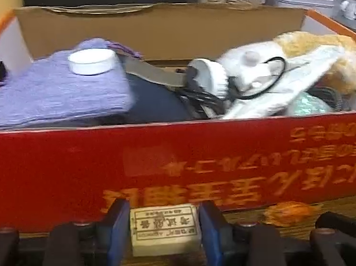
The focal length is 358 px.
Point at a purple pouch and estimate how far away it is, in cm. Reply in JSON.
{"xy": [54, 93], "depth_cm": 19.4}
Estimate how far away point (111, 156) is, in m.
0.157
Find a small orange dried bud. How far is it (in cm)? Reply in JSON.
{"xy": [288, 211], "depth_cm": 19.3}
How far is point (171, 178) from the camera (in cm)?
17.1
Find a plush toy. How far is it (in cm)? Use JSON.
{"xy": [347, 70], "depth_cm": 26.1}
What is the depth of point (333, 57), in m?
0.236
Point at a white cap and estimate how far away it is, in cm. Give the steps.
Location: (91, 61)
Opposite edges: (68, 64), (119, 59)
Size in the image = √((119 − 68)² + (64 − 59)²) = 51 px
Real size ≈ 3.4 cm
Depth = focal length × real size / size in the image = 358 × 3.4 / 51 = 23.9 cm
